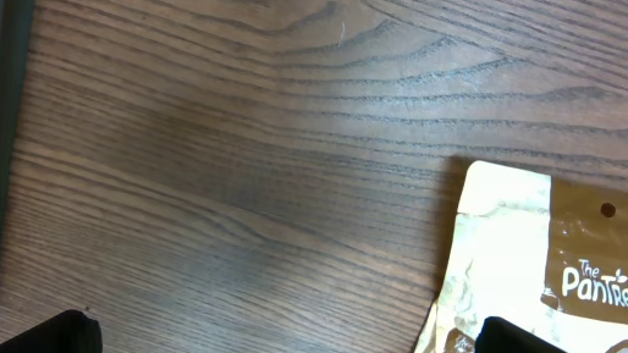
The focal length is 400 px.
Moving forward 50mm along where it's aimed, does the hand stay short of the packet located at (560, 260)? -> Yes
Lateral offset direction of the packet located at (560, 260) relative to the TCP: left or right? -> right
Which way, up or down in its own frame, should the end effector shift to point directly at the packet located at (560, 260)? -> Down
